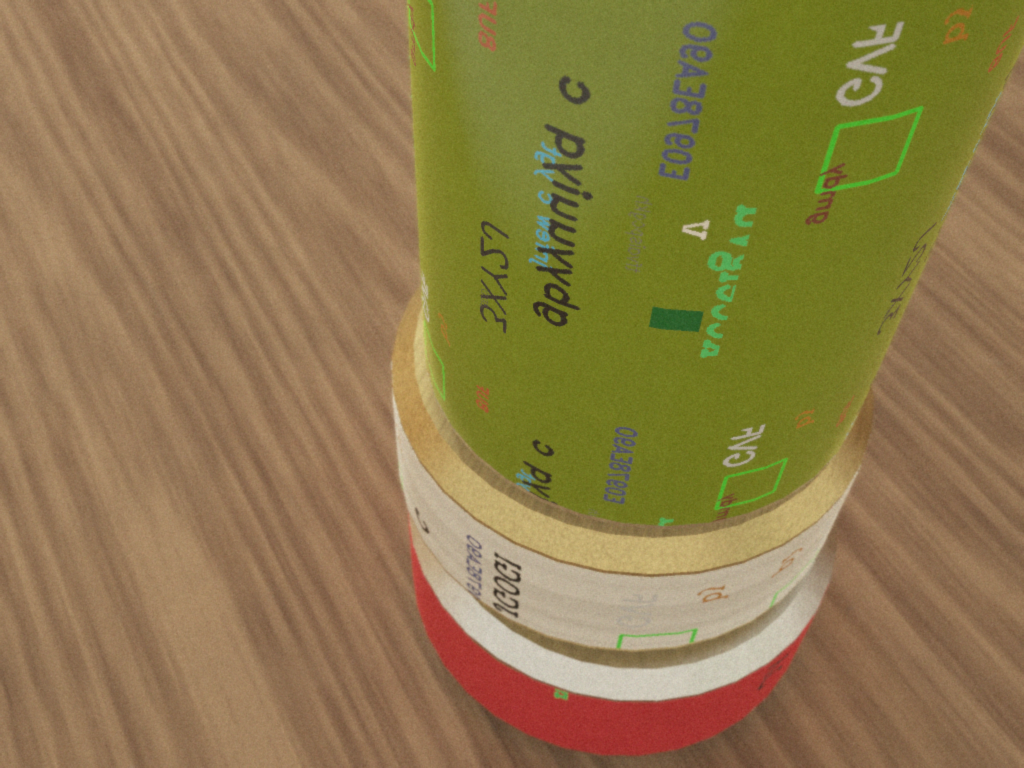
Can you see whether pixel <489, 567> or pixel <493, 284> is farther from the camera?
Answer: pixel <489, 567>
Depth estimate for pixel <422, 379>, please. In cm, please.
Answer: 18.8 centimeters
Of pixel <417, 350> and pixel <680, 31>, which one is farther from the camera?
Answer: pixel <417, 350>
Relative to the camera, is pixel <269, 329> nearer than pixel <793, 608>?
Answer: no
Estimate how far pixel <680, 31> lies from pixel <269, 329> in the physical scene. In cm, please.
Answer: 20.2 centimeters
